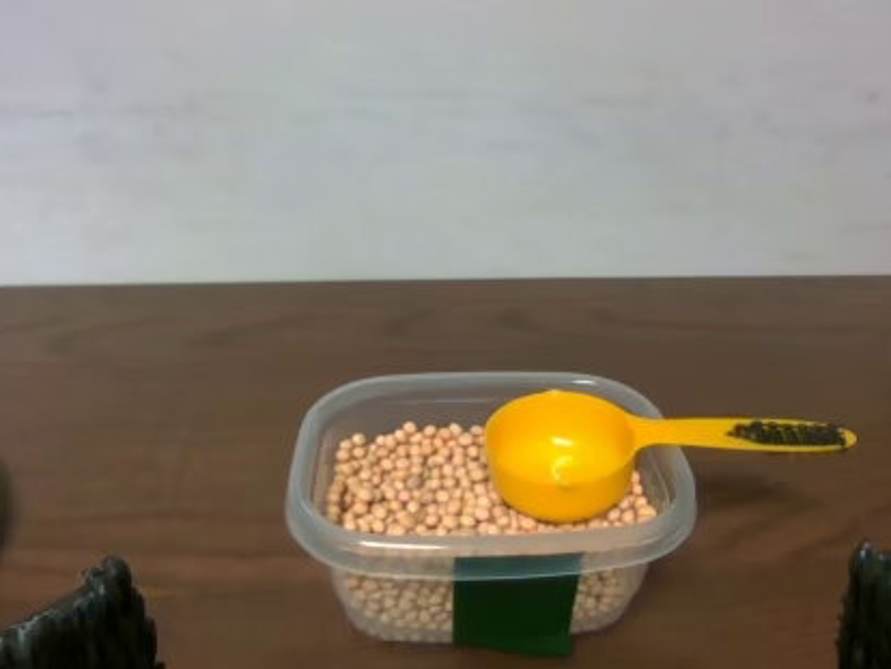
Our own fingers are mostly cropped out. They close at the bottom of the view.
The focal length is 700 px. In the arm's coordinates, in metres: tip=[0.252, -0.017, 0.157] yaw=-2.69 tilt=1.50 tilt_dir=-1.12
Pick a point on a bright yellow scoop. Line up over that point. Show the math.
Bright yellow scoop: pixel (564, 439)
Where the gripper would land: below the image
Error right in the image ≈ 0.037 m
Error up in the image ≈ 0.195 m
Image right, in the arm's axes = (cos(yaw), sin(yaw)) = (cos(-2.69), sin(-2.69)) = (-0.900, -0.436)
Image up, in the arm's axes = (-sin(yaw), cos(yaw)) = (0.436, -0.900)
Move = error right × image right + error up × image up = 0.037 × (-0.900, -0.436) + 0.195 × (0.436, -0.900) = (0.052, -0.192) m
Target = tip + move = (0.252, -0.017) + (0.052, -0.192) = (0.304, -0.209) m
Distance to move = √(0.052² + (-0.192)²) = 0.199 m
Lined up to begin with (within 0.02 m)? 0.199 ≥ 0.02, so no
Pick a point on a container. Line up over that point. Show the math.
Container: pixel (397, 573)
Where the gripper would land: below the image
Error right in the image ≈ -0.029 m
Error up in the image ≈ 0.113 m
Image right, in the arm's axes = (cos(yaw), sin(yaw)) = (cos(-2.69), sin(-2.69)) = (-0.900, -0.436)
Image up, in the arm's axes = (-sin(yaw), cos(yaw)) = (0.436, -0.900)
Move = error right × image right + error up × image up = -0.029 × (-0.900, -0.436) + 0.113 × (0.436, -0.900) = (0.075, -0.089) m
Target = tip + move = (0.252, -0.017) + (0.075, -0.089) = (0.327, -0.106) m
Distance to move = √(0.075² + (-0.089)²) = 0.116 m
Lined up to begin with (within 0.02 m)? 0.116 ≥ 0.02, so no
